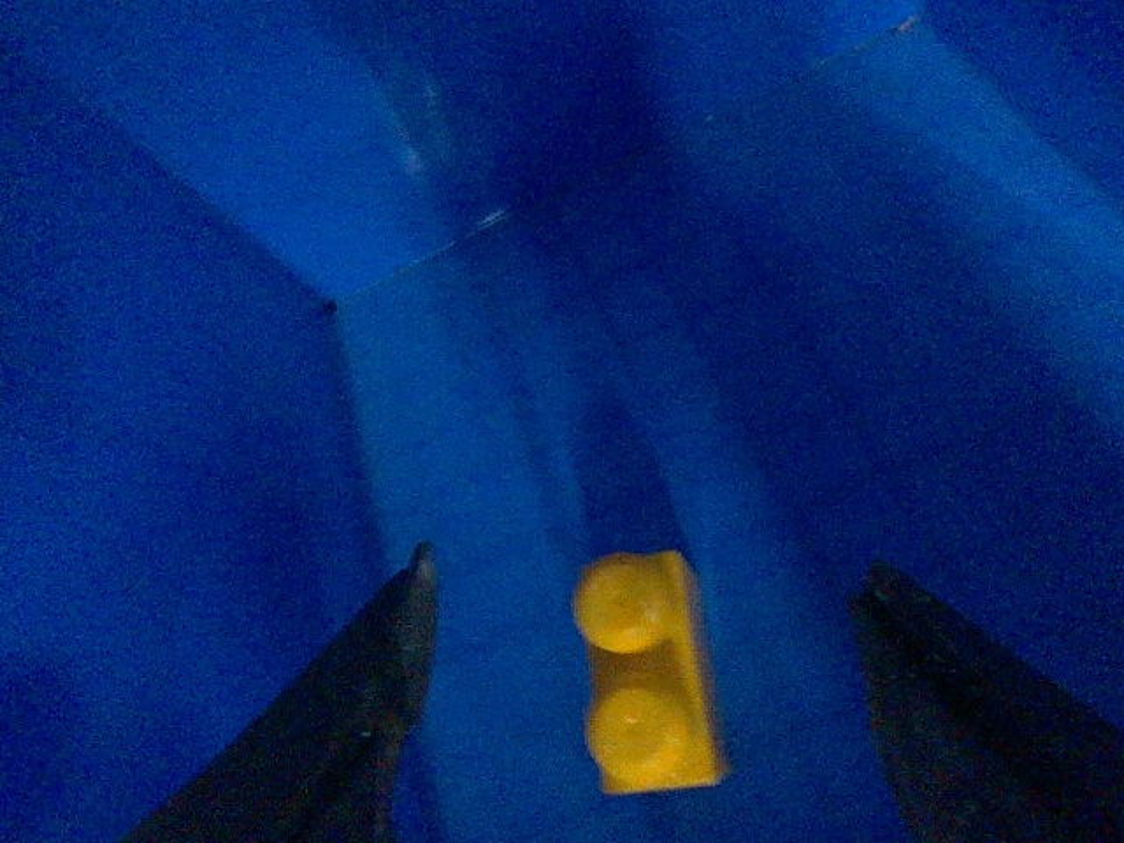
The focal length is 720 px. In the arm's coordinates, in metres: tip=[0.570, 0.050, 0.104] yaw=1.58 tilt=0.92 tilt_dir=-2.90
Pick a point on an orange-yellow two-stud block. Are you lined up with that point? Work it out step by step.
Orange-yellow two-stud block: pixel (647, 671)
Going straight down, the gripper lands at: (750, 651)
Offset right in the image ≈ -0.025 m
Offset up in the image ≈ -0.006 m
Image right, in the arm's axes = (cos(yaw), sin(yaw)) = (cos(1.58), sin(1.58)) = (-0.009, 1.000)
Image up, in the arm's axes = (-sin(yaw), cos(yaw)) = (-1.000, -0.009)
Move = offset right · image right + offset up · image up = -0.025 · (-0.009, 1.000) + (-0.006) · (-1.000, -0.009) = (0.006, -0.025) m
New position = tip + move = (0.570, 0.050) + (0.006, -0.025) = (0.576, 0.025) m
Length of the move = √(0.006² + (-0.025)²) = 0.026 m
Lined up (within 0.02 m)? 0.026 ≥ 0.02, so no
